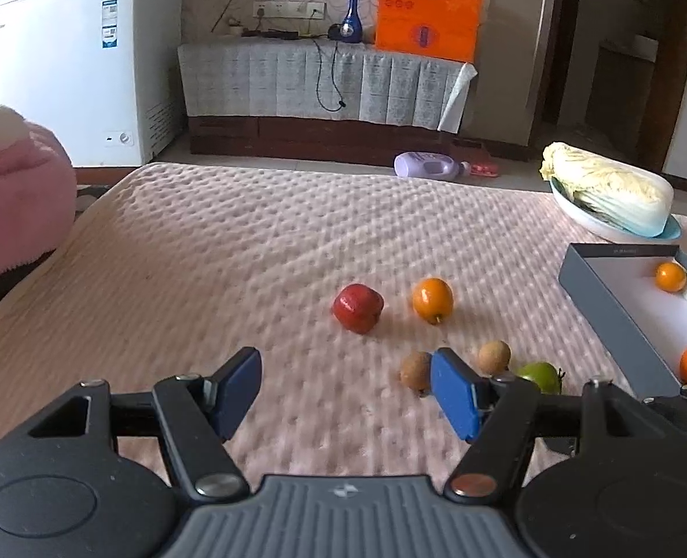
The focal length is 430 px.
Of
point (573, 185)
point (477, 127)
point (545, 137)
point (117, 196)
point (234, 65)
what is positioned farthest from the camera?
point (545, 137)

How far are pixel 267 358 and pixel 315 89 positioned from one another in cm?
158.2

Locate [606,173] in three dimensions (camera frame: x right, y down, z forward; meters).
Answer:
(0.341, -0.133, 0.474)

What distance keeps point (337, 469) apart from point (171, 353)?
0.456ft

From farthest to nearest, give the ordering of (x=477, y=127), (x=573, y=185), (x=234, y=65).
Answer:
(x=477, y=127) > (x=234, y=65) > (x=573, y=185)

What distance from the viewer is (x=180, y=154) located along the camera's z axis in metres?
1.83

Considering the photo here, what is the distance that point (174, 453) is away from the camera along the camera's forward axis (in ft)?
0.23

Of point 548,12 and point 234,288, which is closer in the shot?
point 234,288

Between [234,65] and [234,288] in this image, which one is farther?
[234,65]

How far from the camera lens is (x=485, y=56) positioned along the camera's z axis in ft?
6.10

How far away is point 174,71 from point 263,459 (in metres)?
2.00

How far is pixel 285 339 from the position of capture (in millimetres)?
304

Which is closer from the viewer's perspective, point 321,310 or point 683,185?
point 321,310

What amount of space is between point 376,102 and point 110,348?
1619mm

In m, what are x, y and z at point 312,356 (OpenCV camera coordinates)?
(-0.021, 0.053, 0.294)

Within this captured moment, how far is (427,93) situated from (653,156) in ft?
5.82

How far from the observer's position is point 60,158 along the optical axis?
1.116ft

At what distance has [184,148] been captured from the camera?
1.88m

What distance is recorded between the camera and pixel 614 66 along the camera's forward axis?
2622 millimetres

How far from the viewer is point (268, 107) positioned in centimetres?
170.3

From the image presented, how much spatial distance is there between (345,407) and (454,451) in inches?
2.84

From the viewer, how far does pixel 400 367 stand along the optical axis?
0.900ft

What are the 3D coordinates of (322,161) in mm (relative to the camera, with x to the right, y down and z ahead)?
(-90, -502, 1805)
